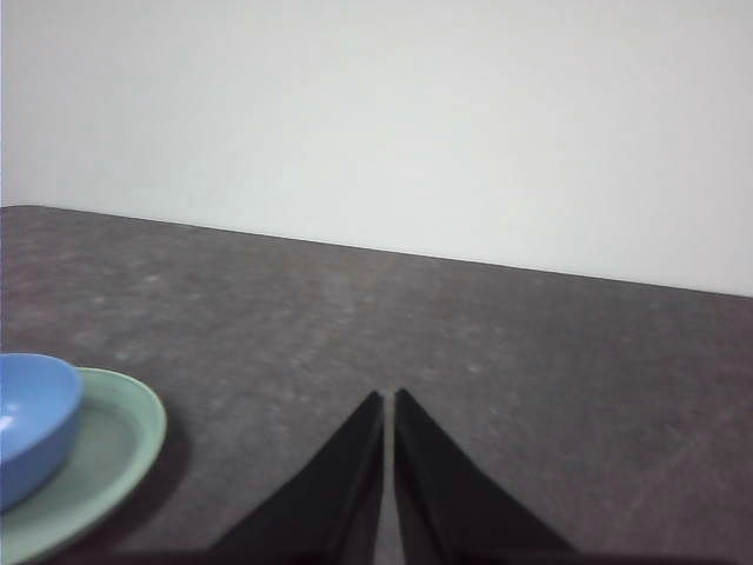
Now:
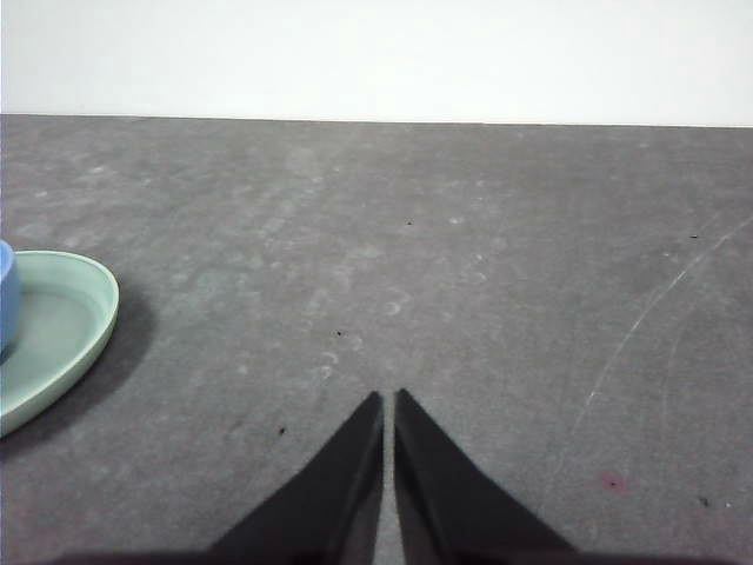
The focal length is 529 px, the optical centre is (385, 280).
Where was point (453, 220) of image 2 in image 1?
[472, 368]
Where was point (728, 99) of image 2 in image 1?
[736, 269]
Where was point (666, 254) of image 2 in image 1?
[669, 430]
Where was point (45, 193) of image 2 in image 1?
[102, 299]
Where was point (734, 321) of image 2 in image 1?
[729, 511]
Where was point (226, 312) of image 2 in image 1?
[256, 447]
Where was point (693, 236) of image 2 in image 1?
[696, 412]
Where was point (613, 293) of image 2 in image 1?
[617, 468]
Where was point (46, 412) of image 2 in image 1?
[87, 536]
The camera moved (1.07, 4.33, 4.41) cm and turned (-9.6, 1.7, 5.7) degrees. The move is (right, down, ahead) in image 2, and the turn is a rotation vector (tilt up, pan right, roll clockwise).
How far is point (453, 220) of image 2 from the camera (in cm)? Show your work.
In image 1: (472, 368)
Lens distortion: small
Corrected for the turn = (472, 368) rotated by (9.6, -1.7, -5.7) degrees = (459, 270)
Shift in y = 270 − 220 = 50 px
Pixels from centre = 270 − 280 = -10 px
Depth = (focal length × move down − pixels from centre × move ahead) ÷ shift = (529 × 4.33 − (-10) × 4.41) ÷ 50 = (2290.57 − (-44.1)) ÷ 50 = 2334.67 ÷ 50 = 46.7 cm
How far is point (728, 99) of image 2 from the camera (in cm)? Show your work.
In image 1: (736, 269)
Lens distortion: small
Corrected for the turn = (736, 269) rotated by (9.6, -1.7, -5.7) degrees = (714, 146)
Shift in y = 146 − 99 = 47 px
Pixels from centre = 146 − 280 = -134 px
Depth = (focal length × move down − pixels from centre × move ahead) ÷ shift = (529 × 4.33 − (-134) × 4.41) ÷ 47 = (2290.57 − (-590.94)) ÷ 47 = 2881.51 ÷ 47 = 61.3 cm
